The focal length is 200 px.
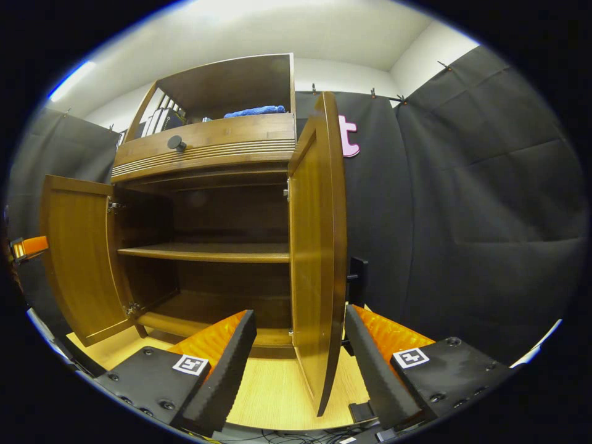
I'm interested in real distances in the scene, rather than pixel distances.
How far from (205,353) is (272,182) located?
1.926 ft

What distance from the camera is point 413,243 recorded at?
921 mm

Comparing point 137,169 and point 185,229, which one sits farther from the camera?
point 185,229

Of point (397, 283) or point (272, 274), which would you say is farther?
point (397, 283)

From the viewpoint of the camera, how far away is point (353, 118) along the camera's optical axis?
961 mm

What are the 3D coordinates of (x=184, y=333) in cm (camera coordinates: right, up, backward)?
(-32.7, -37.2, -42.4)

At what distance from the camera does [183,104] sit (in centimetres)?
68.7

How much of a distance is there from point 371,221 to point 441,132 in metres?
0.68

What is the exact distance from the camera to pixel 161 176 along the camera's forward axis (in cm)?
42.6

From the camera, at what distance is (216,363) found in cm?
6.9

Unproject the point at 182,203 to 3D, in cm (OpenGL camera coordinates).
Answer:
(-46.9, 8.8, -72.3)

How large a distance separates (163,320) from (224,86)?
1063 millimetres

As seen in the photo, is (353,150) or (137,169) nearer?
(137,169)

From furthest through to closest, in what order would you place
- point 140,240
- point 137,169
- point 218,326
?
point 140,240 > point 137,169 > point 218,326

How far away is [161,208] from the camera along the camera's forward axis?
2.143ft

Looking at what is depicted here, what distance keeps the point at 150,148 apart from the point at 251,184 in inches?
14.21

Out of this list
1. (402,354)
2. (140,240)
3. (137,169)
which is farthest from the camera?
(140,240)

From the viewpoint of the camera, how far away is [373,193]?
37.12 inches

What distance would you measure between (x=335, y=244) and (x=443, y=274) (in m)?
0.90

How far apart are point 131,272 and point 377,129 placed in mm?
1369

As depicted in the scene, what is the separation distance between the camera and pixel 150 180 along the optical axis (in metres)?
0.43

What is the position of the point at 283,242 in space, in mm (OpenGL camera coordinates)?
(-44, -83, -692)

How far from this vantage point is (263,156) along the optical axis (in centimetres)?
40.6
